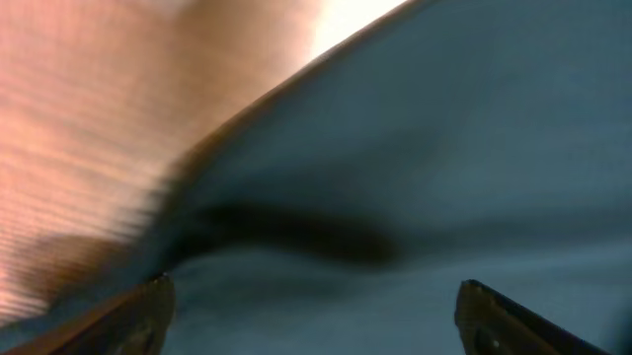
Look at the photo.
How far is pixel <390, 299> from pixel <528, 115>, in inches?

4 in

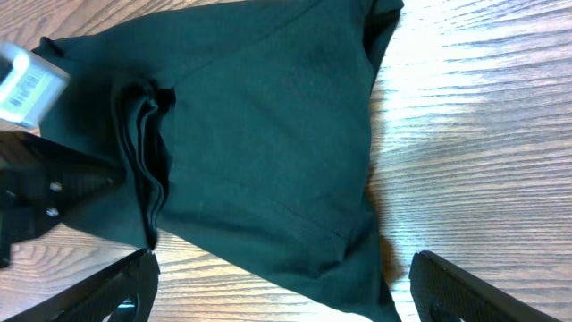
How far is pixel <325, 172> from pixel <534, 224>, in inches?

6 in

